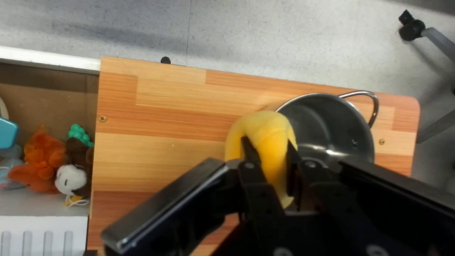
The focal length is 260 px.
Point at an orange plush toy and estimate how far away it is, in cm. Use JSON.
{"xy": [44, 150], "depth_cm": 29.8}
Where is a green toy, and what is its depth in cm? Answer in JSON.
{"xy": [76, 132], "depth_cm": 33.3}
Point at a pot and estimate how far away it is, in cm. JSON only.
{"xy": [334, 137], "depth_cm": 28.4}
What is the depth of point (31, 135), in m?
0.331
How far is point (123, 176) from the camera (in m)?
0.278
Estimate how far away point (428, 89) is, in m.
1.052
